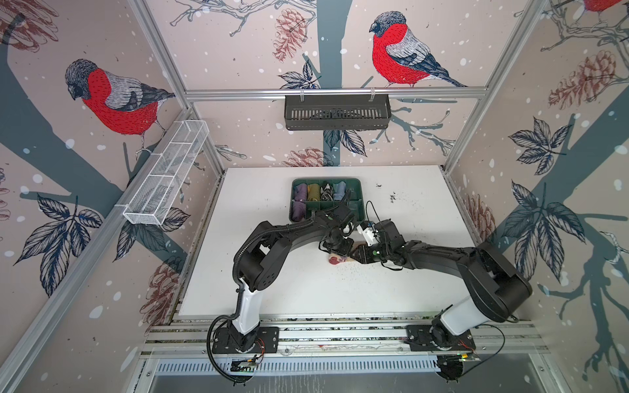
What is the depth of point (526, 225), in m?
0.776
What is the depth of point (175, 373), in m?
0.699
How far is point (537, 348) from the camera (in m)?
0.735
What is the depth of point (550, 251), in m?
0.693
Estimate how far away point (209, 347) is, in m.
0.698
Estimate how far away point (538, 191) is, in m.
0.725
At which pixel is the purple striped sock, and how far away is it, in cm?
(298, 208), 98.0 cm
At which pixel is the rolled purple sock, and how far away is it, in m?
(300, 190), 1.060 m
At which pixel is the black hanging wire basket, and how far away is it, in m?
(371, 114), 0.944 m
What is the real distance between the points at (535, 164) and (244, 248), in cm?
87.8
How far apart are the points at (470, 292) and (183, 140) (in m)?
1.006
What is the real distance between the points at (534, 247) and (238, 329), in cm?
91.2
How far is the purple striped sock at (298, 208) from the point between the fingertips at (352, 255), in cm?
28.2
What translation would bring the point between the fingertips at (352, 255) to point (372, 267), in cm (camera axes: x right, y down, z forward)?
7.5, 4.6, -0.4
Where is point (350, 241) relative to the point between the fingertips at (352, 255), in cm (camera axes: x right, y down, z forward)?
-1.5, -6.6, -7.0
